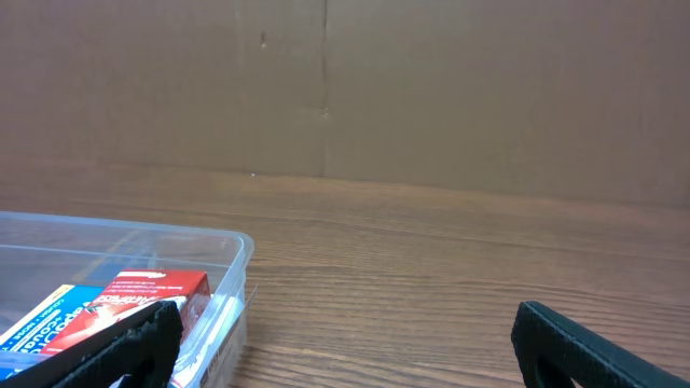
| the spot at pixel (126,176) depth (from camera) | 62.5 centimetres |
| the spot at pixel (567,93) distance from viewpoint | 54.2 centimetres |
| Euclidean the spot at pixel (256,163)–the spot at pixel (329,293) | 35.6 centimetres |
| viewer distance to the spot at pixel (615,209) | 57.3 centimetres |
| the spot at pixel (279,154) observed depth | 64.0 centimetres |
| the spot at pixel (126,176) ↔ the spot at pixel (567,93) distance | 75.5 centimetres |
